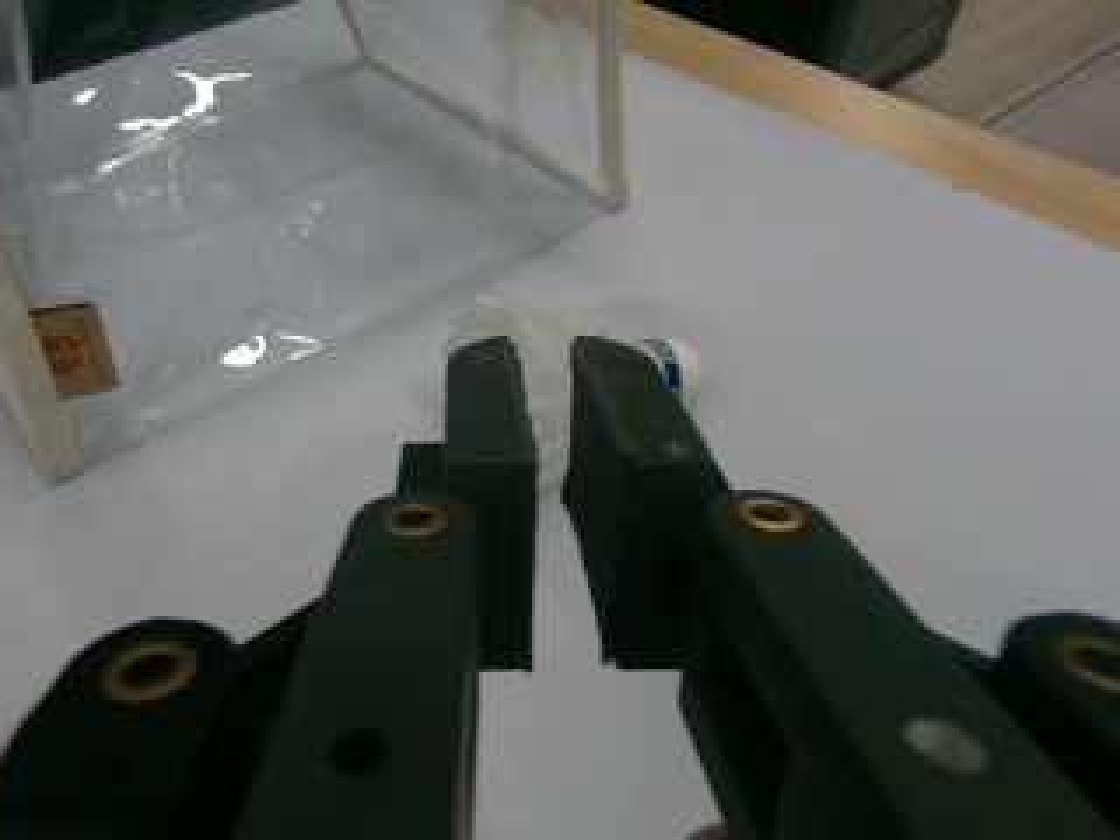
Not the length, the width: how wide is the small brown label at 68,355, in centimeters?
Around 1.7 cm, I'd say.
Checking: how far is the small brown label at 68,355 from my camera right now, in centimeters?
It's about 22.4 cm away.
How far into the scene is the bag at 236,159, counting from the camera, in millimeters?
373 mm.
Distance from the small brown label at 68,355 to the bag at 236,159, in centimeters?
Just about 18.4 cm.
